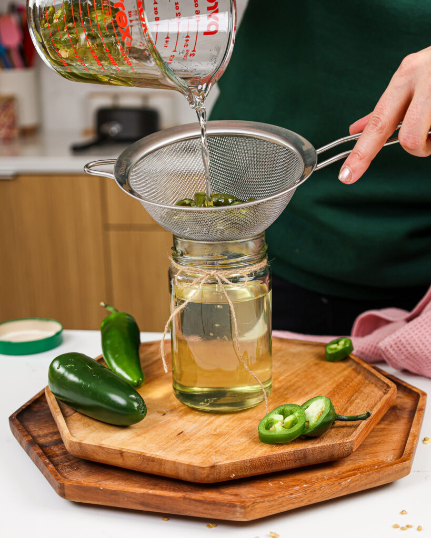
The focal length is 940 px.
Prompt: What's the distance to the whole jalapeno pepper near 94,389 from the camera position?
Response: 676 millimeters

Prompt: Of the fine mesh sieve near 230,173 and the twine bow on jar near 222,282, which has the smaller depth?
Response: the twine bow on jar

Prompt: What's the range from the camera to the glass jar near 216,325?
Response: 702 millimeters

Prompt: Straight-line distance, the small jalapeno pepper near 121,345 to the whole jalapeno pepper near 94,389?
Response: 97 millimeters

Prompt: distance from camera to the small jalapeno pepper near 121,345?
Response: 769 millimeters

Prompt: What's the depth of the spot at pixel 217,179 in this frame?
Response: 827 millimeters

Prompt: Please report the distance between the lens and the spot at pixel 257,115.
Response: 1027 millimeters

